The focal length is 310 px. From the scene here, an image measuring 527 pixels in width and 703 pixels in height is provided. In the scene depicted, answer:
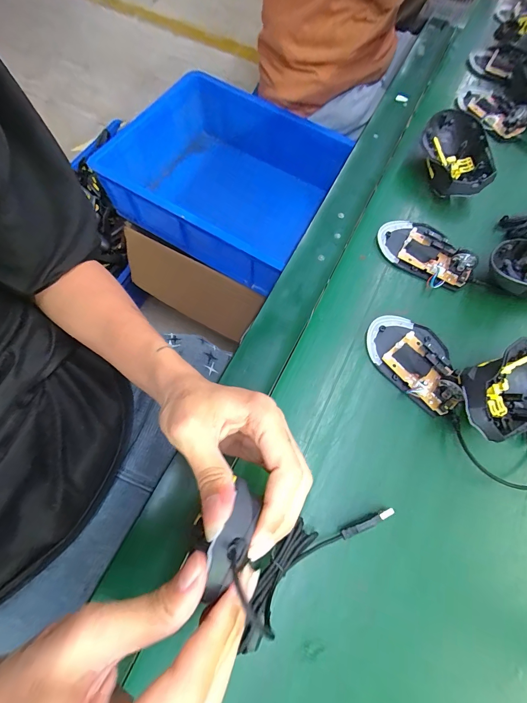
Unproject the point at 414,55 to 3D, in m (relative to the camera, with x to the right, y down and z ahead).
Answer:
(0.247, -0.486, 0.512)

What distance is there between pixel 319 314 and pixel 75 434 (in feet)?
0.904

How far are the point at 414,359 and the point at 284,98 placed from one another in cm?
72.6

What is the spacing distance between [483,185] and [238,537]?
447mm

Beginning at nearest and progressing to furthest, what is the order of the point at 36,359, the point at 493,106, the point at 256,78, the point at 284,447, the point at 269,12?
the point at 284,447
the point at 36,359
the point at 493,106
the point at 269,12
the point at 256,78

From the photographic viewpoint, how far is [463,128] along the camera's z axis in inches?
15.52

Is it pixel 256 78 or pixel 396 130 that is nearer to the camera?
pixel 396 130

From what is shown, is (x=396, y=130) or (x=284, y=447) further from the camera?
(x=396, y=130)

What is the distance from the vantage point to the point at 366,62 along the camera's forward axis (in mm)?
640

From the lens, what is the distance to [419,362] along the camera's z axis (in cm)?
31.3

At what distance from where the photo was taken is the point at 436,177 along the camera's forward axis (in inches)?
15.12

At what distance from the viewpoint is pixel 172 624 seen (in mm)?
145

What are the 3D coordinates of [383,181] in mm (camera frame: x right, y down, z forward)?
(156, -221, 406)

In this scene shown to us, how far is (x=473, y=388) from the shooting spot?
0.262 metres

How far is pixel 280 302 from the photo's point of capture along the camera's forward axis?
35.2 cm

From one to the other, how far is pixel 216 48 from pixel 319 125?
60.67 inches

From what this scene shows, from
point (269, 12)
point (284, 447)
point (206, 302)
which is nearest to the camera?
point (284, 447)

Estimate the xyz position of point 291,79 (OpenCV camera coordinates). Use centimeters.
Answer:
(6.1, -59.8, 68.5)

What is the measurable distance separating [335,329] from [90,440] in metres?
0.272

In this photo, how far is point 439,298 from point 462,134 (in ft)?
0.746

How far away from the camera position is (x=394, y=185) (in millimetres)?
404

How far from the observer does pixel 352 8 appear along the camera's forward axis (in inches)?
22.19

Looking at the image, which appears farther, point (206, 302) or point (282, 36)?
point (206, 302)
